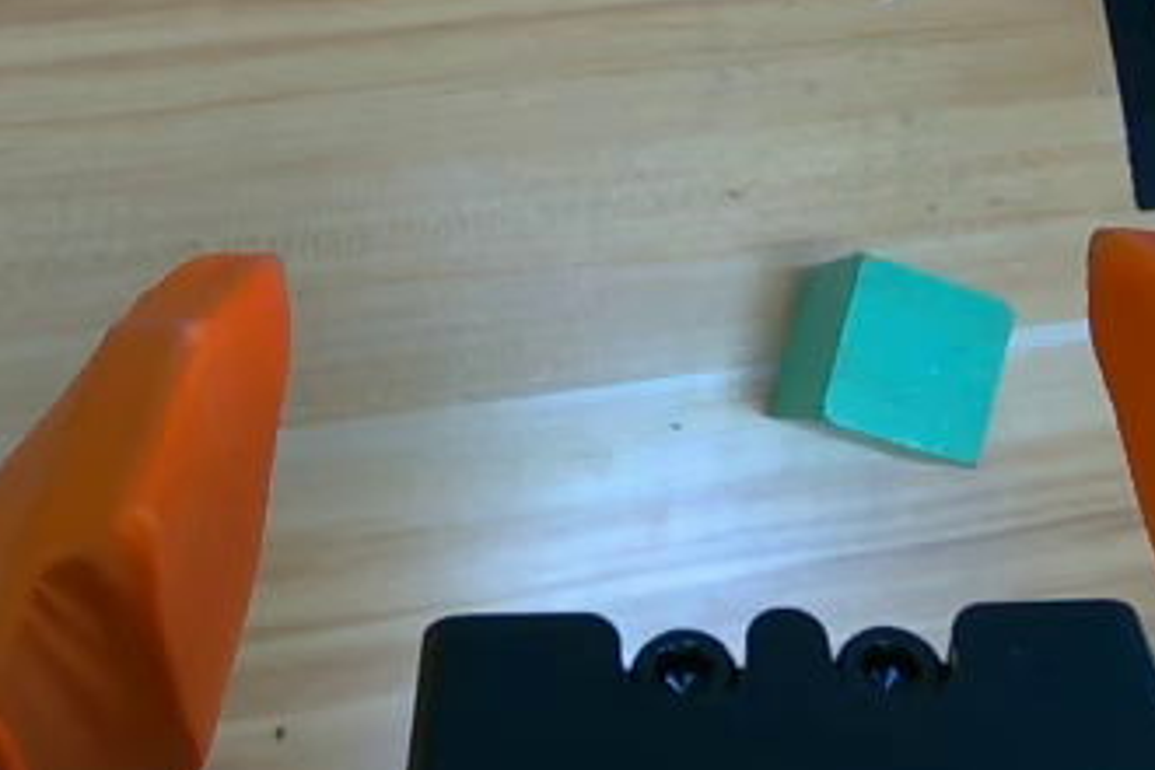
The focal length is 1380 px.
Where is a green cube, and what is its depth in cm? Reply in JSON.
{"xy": [897, 355], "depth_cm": 31.6}
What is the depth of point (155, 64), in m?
0.334
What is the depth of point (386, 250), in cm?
33.9
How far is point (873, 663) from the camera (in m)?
0.079
